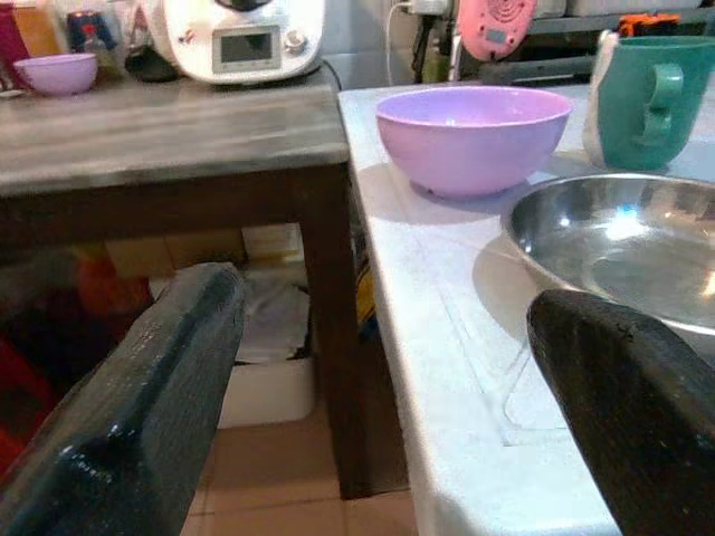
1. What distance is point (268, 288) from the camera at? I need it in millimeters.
1014mm
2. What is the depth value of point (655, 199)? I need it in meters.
0.269m
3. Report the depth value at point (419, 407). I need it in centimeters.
17.4cm
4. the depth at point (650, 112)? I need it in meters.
0.311m
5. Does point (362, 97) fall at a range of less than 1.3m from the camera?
Yes
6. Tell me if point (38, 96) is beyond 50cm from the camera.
Yes
